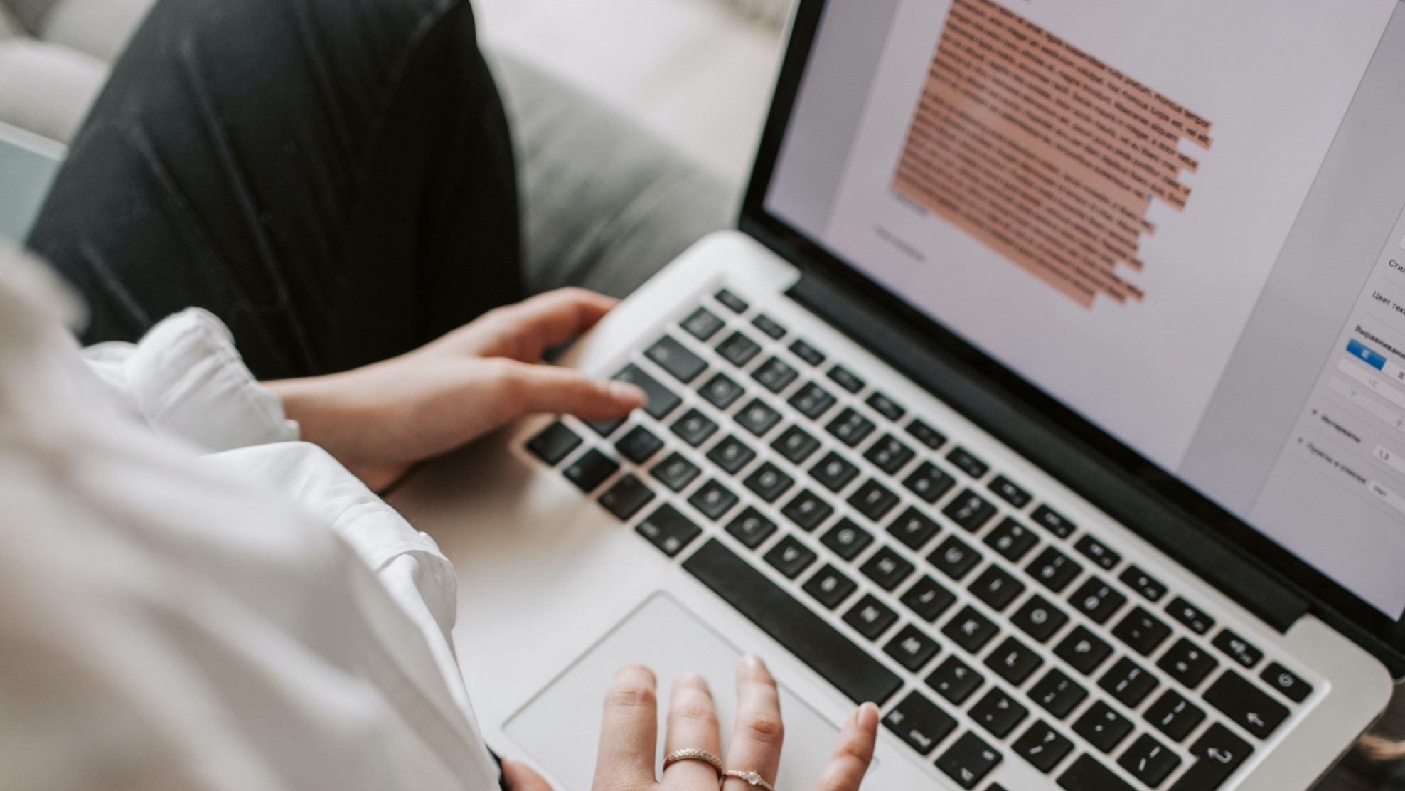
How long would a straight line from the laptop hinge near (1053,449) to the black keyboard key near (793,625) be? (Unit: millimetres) 125
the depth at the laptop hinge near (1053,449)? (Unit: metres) 0.624
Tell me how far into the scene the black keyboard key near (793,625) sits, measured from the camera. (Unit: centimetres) 58.1
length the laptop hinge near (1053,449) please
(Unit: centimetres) 22.6
